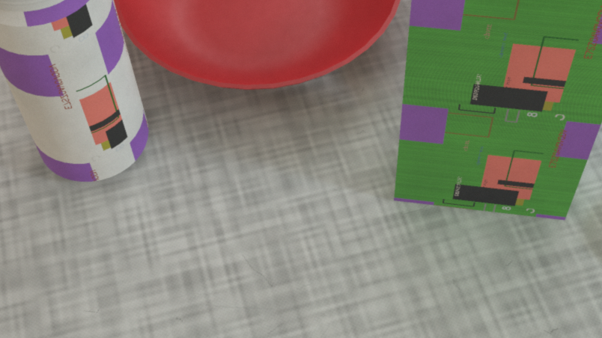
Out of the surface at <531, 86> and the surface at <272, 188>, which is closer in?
the surface at <531, 86>
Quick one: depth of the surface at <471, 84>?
43.4 cm
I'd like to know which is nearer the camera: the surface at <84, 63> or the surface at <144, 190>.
the surface at <84, 63>
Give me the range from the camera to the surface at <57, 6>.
43.0 cm
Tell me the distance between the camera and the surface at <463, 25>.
40.4 cm
